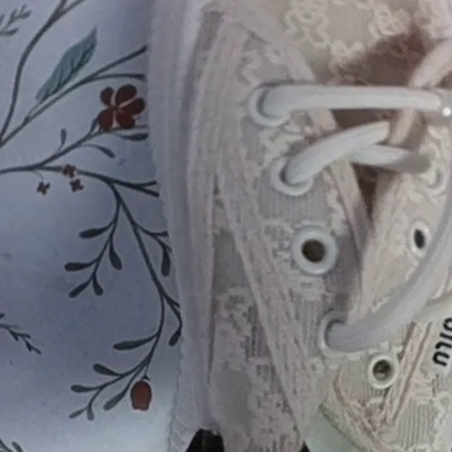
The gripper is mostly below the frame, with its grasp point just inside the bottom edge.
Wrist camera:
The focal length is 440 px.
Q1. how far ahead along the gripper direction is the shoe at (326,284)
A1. Projected onto the approach axis, the distance from the fingertips to the shoe at (326,284) comes to 0.8 centimeters.

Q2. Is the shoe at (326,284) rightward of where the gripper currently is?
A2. Yes

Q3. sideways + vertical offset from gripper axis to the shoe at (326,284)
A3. To center the shoe at (326,284) on the tool axis, the gripper moves 1.5 centimeters right and 4.0 centimeters up.

